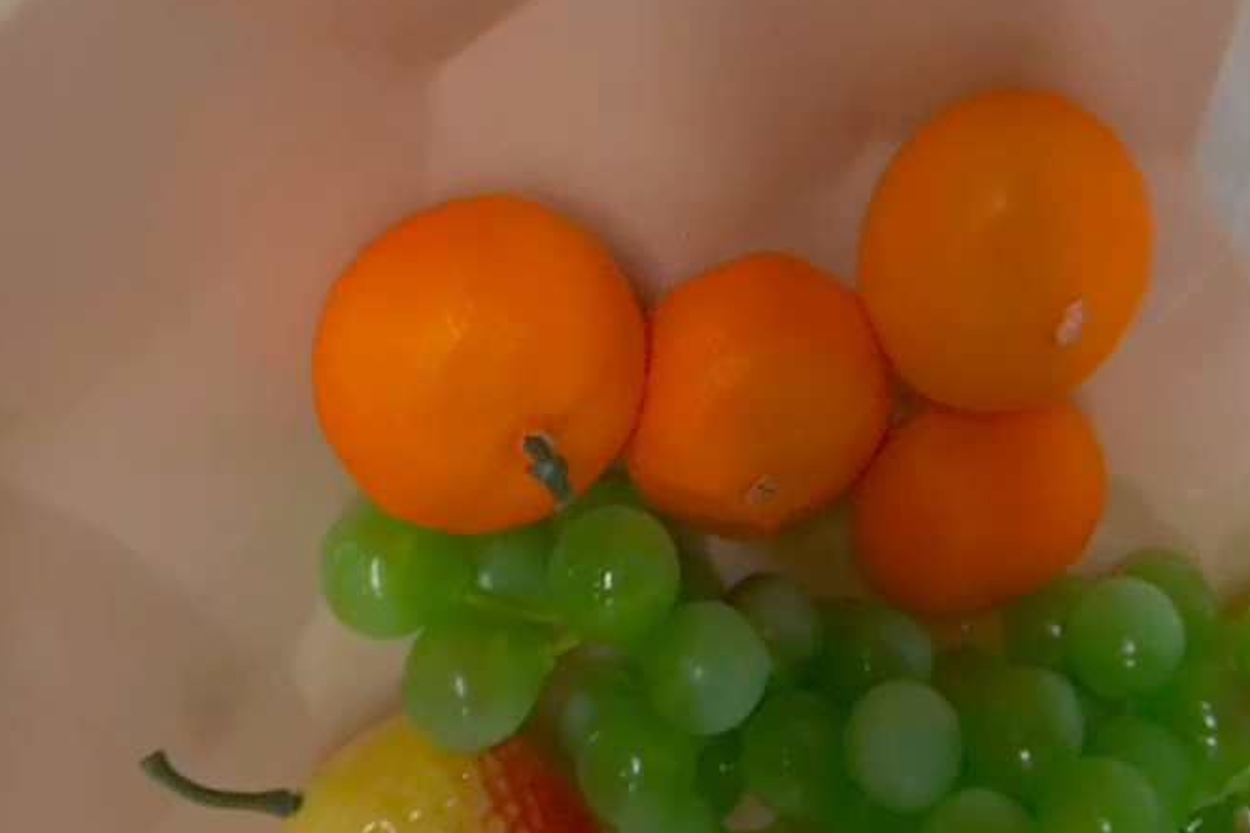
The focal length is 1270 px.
> Would the small orange fruit at pixel (1011,216) go between two walls 6.3 centimeters apart? Reply YES or NO.
YES.
